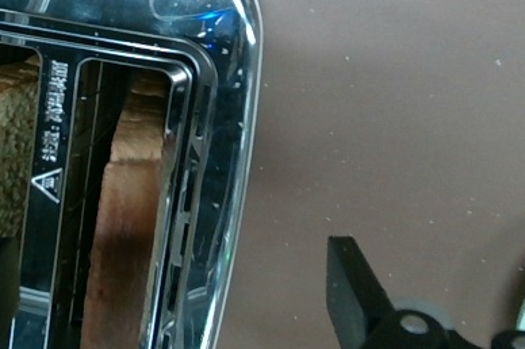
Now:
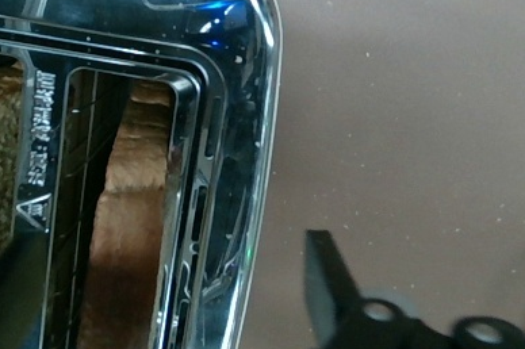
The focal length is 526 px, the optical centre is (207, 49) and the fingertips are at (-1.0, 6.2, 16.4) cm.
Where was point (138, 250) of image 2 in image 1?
[138, 207]
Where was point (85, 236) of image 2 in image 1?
[90, 211]
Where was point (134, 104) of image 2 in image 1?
[134, 95]
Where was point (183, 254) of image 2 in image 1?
[176, 223]
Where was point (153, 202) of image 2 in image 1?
[151, 169]
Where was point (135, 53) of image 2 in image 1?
[137, 46]
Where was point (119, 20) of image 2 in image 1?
[124, 18]
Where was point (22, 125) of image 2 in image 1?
[37, 108]
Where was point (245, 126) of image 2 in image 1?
[230, 109]
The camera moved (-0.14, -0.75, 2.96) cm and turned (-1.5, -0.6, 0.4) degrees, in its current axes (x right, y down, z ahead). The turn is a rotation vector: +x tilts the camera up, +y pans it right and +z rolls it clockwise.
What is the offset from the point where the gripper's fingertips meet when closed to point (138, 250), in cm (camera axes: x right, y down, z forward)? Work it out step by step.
Same point in image 1: (138, 207)
Lens distortion: small
With the camera's turn undone = (138, 207) rotated by (1.5, 0.6, -0.4) degrees = (145, 192)
Parallax in y = 192 − 250 = -58 px
Pixels from centre = 192 − 49 = 143 px
Depth = (focal length × move down − pixels from centre × move ahead) / parallax = (526 × (-0.75) − 143 × 2.96) / (-58) = (-394.5 − 423.28) / (-58) = -817.78 / (-58) = 14.1 cm
Right of the camera = (x − centre x) × depth / focal length = (138 − 207) × 14.1 / 526 = -1.8 cm
Down from the camera = (y − centre y) × depth / focal length = (250 − 49) × 14.1 / 526 = 5.4 cm
From the fingertips = (right, down, depth) − fingertips = (-1.8, 5.4, 14.1) − (-1.0, 6.2, 16.4) = (-0.8, -0.8, -2.3) cm
Between the fingers? maybe
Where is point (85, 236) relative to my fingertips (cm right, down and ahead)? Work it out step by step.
Same point in image 1: (90, 211)
Lens distortion: small
With the camera's turn undone = (90, 211) rotated by (1.5, 0.6, -0.4) degrees = (98, 196)
Parallax in y = 196 − 236 = -40 px
Pixels from centre = 196 − 49 = 147 px
Depth = (focal length × move down − pixels from centre × move ahead) / parallax = (526 × (-0.75) − 147 × 2.96) / (-40) = (-394.5 − 435.12) / (-40) = -829.62 / (-40) = 20.7 cm
Right of the camera = (x − centre x) × depth / focal length = (85 − 207) × 20.7 / 526 = -4.8 cm
Down from the camera = (y − centre y) × depth / focal length = (236 − 49) × 20.7 / 526 = 7.4 cm
From the fingertips = (right, down, depth) − fingertips = (-4.8, 7.4, 20.7) − (-1.0, 6.2, 16.4) = (-3.8, 1.2, 4.3) cm
Between the fingers? no
